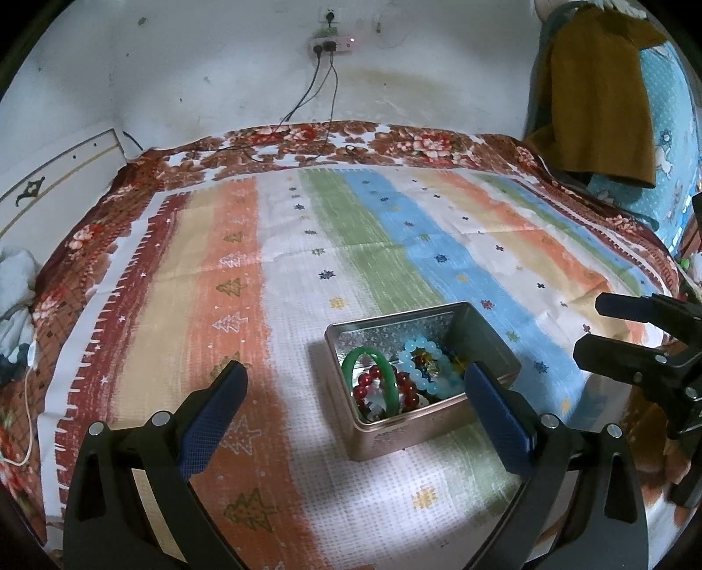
The z-distance from the camera to point (261, 447) is 18.4 centimeters.
The camera is separated from point (549, 126) by 97.7 centimeters.
When point (455, 201) and point (389, 386) are compared by distance to the camera, the closer is point (389, 386).
Point (342, 281) lies at roughly 36.1 centimeters from the camera.
The distance from point (549, 126) to point (360, 397) is 162.3 centimeters.
The distance from point (389, 386) to point (494, 497) is 14.9 centimeters.
